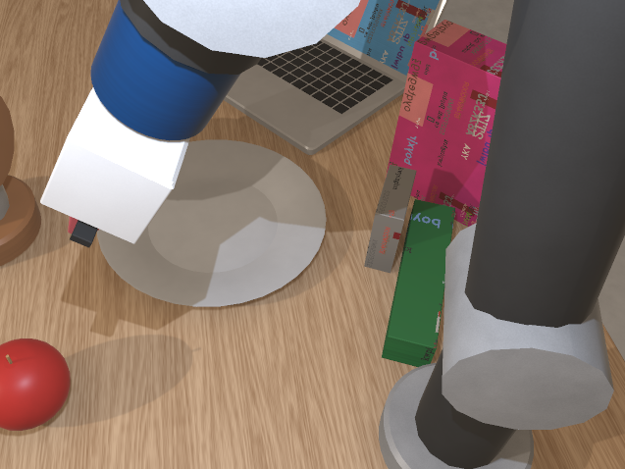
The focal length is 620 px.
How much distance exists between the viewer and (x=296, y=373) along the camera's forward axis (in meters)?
0.580

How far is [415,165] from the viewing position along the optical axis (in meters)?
0.715

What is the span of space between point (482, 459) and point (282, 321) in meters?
0.224

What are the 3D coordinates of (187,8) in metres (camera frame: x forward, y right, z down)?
(0.223, -0.045, -0.082)

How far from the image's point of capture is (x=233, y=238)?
0.679 meters

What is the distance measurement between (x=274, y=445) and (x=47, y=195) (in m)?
0.318

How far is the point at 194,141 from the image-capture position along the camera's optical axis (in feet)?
2.496

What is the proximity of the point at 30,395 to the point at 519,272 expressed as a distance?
1.253ft

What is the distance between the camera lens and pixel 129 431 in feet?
1.740

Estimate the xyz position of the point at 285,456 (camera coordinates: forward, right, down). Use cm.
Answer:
(52.7, -2.3, 18.9)

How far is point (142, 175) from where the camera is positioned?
290 mm

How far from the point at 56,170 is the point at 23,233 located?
1.269ft

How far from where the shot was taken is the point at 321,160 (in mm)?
780

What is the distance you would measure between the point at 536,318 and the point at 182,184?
484mm

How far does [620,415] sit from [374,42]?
0.573 metres

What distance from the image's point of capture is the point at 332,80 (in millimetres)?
873

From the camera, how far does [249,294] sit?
61.5 centimetres

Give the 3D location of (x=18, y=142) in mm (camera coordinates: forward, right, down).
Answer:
(765, -373, -116)
